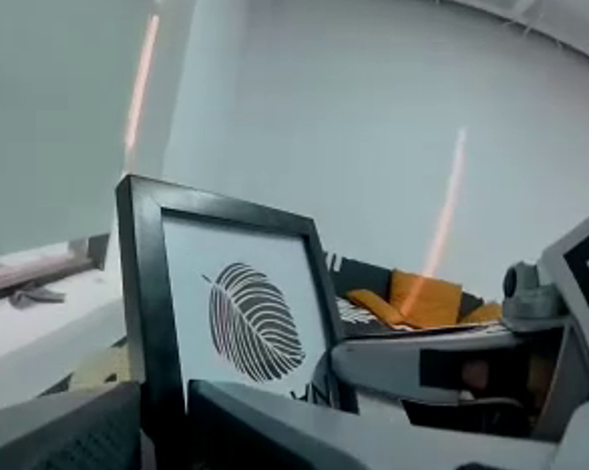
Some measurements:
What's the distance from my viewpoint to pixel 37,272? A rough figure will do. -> About 1.1 meters
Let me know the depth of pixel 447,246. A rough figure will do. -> About 2.8 meters
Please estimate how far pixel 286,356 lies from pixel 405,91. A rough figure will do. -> About 3.0 meters
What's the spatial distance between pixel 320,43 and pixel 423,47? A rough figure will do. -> About 0.9 meters
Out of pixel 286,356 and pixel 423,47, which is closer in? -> Pixel 286,356
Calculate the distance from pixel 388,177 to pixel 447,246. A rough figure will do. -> About 0.8 meters
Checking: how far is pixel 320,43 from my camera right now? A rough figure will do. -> About 2.6 meters
